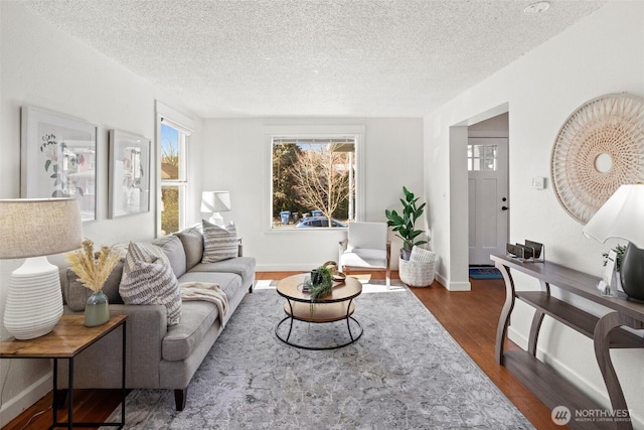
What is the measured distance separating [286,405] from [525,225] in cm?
237

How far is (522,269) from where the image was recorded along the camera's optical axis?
2273mm

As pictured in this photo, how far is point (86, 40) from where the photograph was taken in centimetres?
253

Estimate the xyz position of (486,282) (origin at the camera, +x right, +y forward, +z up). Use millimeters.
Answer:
(2361, 4691, -968)

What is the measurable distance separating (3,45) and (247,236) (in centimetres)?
376

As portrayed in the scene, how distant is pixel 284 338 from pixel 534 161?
2585 millimetres

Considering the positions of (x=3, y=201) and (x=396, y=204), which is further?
(x=396, y=204)

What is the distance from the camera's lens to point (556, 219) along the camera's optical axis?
2.41 metres

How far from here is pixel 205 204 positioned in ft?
15.5

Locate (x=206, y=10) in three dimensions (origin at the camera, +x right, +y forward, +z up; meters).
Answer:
(-0.74, 2.11, 1.32)

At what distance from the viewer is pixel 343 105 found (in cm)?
443

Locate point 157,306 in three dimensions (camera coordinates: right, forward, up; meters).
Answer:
(-1.01, 2.01, -0.56)

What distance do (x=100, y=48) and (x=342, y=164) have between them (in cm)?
351

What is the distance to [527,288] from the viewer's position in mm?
2787

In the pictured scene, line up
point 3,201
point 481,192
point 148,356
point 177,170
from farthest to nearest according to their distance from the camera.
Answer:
point 481,192
point 177,170
point 148,356
point 3,201

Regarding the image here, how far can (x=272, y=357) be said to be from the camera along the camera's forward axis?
2.59 m

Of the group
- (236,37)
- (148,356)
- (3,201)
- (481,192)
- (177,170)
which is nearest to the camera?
(3,201)

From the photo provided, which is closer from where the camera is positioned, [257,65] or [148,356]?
[148,356]

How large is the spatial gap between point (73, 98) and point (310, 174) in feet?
11.1

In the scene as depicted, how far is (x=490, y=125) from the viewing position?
536 centimetres

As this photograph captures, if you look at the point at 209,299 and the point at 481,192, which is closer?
the point at 209,299

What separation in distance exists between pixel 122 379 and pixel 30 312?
633mm

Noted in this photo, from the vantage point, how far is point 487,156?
554 cm
